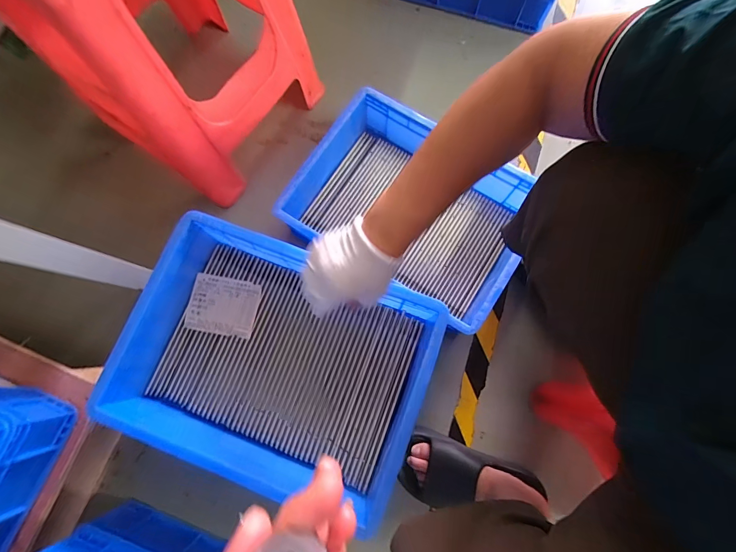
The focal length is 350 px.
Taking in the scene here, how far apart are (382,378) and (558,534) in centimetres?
27.9

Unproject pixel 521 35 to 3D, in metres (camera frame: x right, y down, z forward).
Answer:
(0.355, -0.555, 0.804)

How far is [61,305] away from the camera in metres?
0.691

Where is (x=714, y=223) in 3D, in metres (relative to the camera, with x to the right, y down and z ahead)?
(0.214, -0.032, 0.215)

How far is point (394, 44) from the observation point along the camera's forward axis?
888mm

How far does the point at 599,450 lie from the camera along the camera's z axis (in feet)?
1.606

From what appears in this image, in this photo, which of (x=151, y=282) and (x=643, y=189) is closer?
(x=643, y=189)

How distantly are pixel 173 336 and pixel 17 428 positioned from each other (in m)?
0.204

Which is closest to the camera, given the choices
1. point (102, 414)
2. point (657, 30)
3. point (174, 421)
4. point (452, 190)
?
point (657, 30)

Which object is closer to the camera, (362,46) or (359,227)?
(359,227)

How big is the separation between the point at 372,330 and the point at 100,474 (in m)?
0.568

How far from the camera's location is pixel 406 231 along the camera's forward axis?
1.244 ft

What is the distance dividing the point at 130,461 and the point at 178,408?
215 millimetres

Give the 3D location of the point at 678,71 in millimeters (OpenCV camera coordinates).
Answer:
(191, -125, 214)

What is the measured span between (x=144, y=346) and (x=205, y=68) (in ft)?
2.473

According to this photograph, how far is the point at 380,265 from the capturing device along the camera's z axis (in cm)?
37.8

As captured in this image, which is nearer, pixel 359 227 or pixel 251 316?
pixel 359 227

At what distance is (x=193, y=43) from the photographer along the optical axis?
32.62 inches

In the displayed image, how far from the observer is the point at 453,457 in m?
0.544

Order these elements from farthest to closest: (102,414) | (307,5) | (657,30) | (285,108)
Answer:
(307,5)
(285,108)
(102,414)
(657,30)

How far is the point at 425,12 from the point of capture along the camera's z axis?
2.638 feet

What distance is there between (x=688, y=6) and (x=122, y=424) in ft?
2.189

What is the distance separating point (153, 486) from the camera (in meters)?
0.621
